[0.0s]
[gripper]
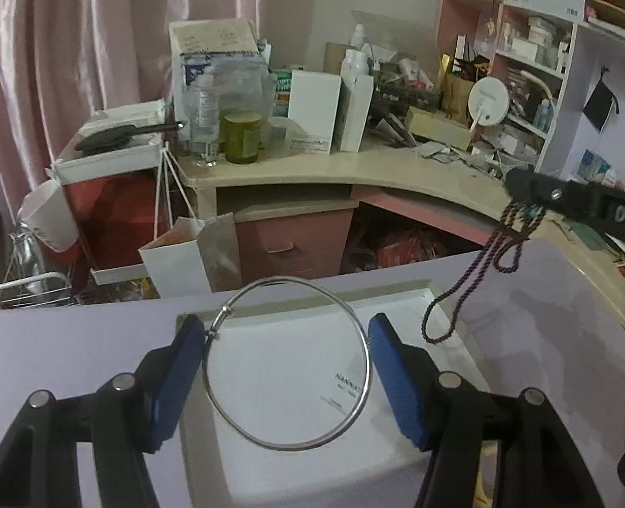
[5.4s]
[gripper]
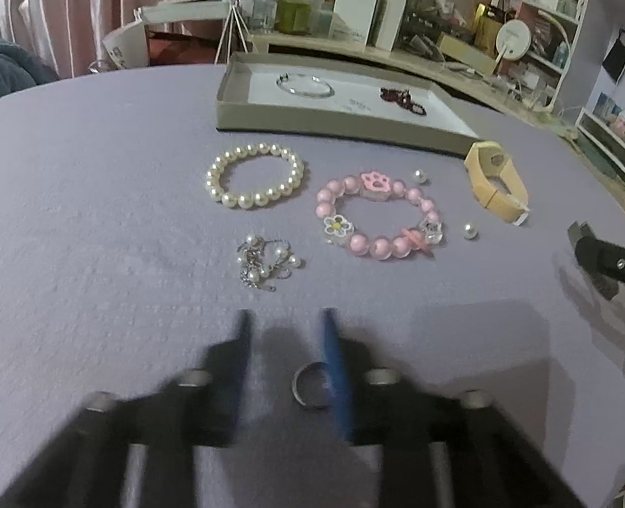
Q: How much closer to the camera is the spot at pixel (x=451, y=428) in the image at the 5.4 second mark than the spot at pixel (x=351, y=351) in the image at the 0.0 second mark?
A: 23.2 cm
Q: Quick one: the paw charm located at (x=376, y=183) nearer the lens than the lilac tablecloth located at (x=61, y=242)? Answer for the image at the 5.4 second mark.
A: No
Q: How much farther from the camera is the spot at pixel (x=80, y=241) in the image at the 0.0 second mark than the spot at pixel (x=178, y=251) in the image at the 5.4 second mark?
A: 32.9 cm
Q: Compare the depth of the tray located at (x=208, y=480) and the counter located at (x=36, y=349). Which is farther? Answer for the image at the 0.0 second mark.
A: The counter
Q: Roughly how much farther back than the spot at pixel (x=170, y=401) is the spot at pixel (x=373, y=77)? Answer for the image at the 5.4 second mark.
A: 31.5 cm
